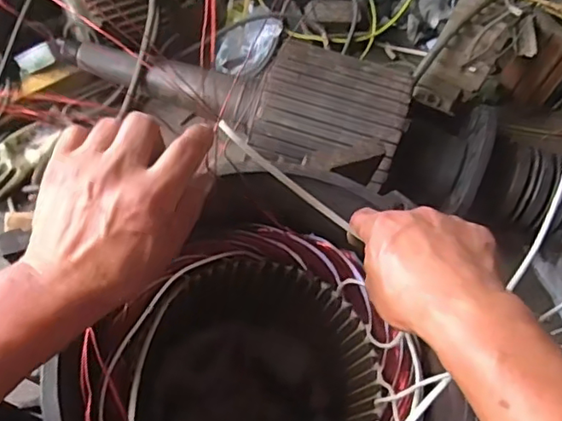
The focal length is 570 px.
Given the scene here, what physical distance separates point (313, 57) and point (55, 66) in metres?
0.47

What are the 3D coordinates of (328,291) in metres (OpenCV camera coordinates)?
(0.051, 0.089, 0.615)

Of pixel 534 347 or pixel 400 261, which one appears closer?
pixel 534 347

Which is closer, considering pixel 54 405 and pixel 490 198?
pixel 54 405

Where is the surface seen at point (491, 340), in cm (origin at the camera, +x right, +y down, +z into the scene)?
(11.2, 7.0, 30.7)

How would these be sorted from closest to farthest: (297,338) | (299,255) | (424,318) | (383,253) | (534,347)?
(534,347)
(424,318)
(383,253)
(299,255)
(297,338)

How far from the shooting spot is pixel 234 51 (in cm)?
109.6

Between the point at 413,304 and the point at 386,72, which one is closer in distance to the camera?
the point at 413,304

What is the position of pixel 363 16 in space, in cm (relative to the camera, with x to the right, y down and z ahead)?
(16.6, -39.2, 118.7)

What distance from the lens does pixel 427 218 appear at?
0.39 m

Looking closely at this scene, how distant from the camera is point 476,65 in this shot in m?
1.02

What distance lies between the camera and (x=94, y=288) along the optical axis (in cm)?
32.6

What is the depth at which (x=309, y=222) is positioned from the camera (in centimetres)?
59.0

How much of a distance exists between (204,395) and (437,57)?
27.65 inches

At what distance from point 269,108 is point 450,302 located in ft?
1.85

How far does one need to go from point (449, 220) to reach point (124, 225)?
8.63 inches

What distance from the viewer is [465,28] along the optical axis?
102.1cm

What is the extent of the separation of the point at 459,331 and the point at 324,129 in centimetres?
55.1

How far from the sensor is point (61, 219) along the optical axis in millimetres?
333

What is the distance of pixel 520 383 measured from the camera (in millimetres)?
289

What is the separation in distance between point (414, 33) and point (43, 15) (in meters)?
0.74

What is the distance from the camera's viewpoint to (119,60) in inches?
37.60

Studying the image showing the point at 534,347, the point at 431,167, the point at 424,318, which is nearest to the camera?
the point at 534,347
